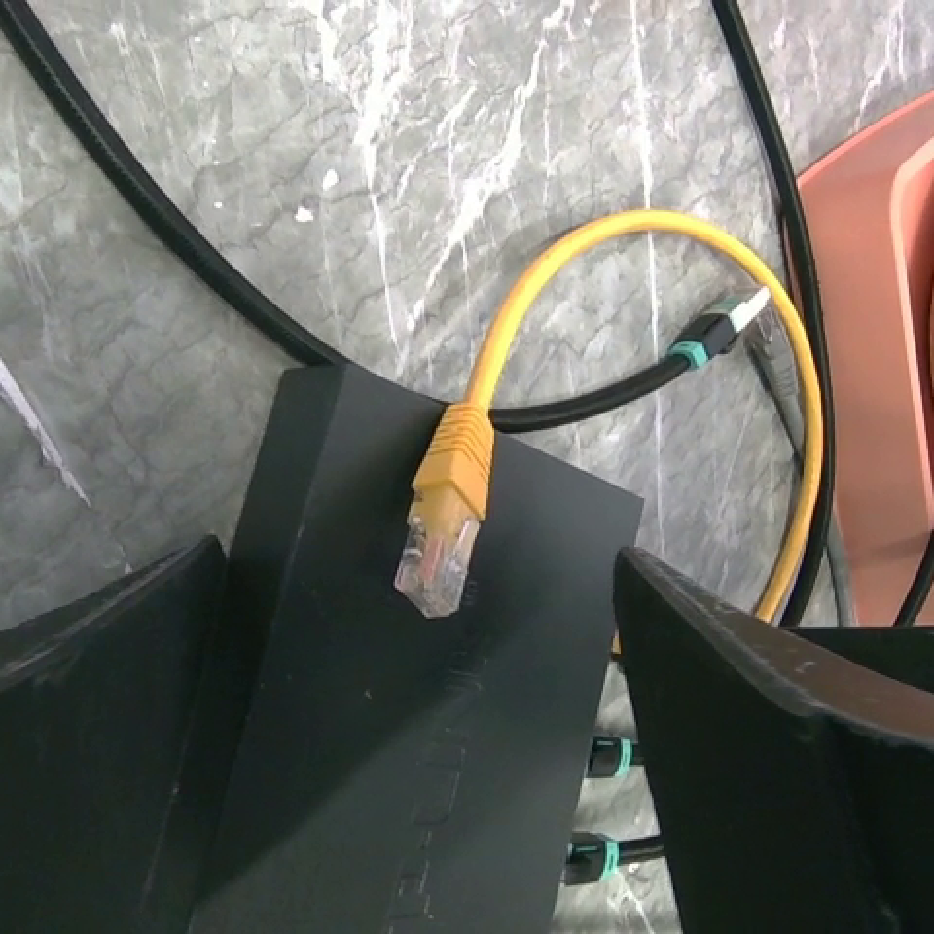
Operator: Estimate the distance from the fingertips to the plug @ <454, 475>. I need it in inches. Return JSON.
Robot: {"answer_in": 0.8}
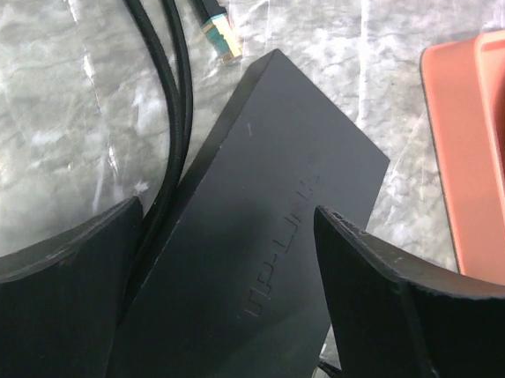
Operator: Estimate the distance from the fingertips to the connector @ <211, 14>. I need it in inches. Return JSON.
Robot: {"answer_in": 4.0}
